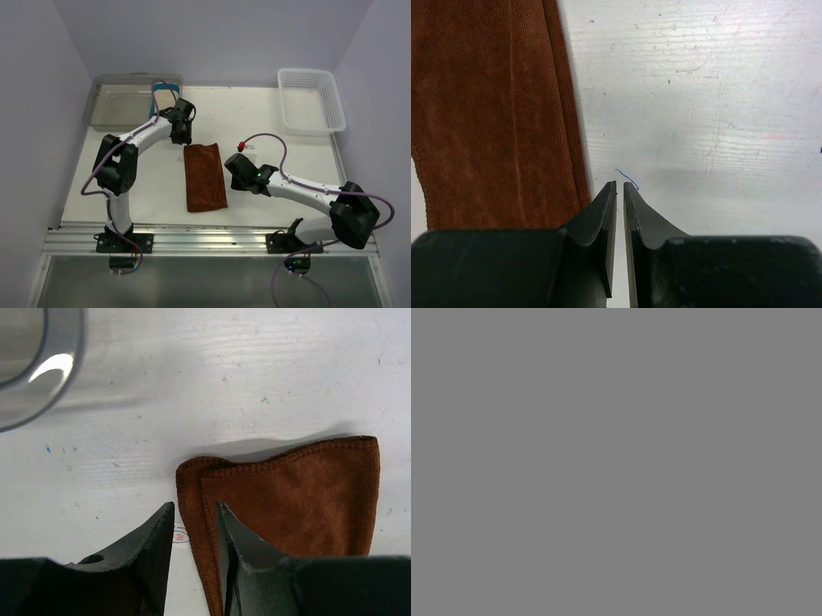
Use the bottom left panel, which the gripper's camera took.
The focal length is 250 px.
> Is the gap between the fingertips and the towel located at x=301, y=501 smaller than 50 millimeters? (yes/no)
no
